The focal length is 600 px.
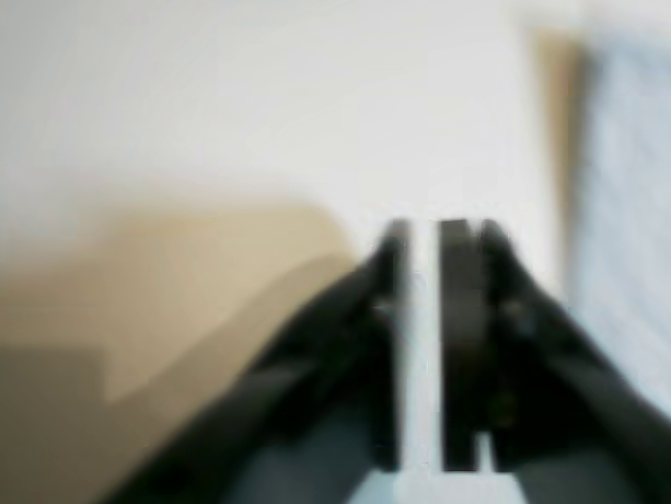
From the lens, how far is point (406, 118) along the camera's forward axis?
15.5 centimetres

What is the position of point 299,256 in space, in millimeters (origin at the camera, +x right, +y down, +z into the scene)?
(-8, 1, 152)

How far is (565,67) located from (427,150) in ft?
0.143

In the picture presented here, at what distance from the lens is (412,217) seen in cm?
15.1

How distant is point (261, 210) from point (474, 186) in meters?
0.054

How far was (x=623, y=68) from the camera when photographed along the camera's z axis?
151 mm

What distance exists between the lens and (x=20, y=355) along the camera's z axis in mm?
156

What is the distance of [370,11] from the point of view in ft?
0.520

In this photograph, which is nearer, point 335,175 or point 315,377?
point 315,377

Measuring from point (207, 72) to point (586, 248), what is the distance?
0.348 feet

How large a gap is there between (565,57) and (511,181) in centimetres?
3.7

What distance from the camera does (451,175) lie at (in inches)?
5.97

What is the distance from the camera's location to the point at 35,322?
0.156 m

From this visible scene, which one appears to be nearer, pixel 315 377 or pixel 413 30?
pixel 315 377

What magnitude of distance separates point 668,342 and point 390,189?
0.083 m

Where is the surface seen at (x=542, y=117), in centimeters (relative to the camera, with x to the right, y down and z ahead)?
(5.4, -3.5, 15.1)

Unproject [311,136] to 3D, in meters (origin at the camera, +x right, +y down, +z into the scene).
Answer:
(-0.005, -0.029, 0.156)

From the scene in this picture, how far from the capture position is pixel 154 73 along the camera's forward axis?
161mm

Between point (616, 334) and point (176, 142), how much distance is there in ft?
0.398

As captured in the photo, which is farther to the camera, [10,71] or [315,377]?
[10,71]

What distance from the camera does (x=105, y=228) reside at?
0.516 feet
